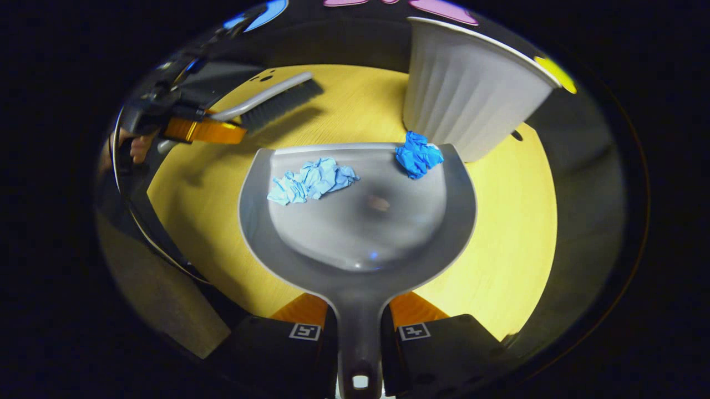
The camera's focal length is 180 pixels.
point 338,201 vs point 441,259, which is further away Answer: Point 338,201
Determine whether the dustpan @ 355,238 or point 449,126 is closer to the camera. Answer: The dustpan @ 355,238
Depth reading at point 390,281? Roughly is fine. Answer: Around 119 mm
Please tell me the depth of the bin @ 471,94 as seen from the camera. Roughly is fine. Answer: Around 114 mm
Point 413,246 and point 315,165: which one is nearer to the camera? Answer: Point 413,246
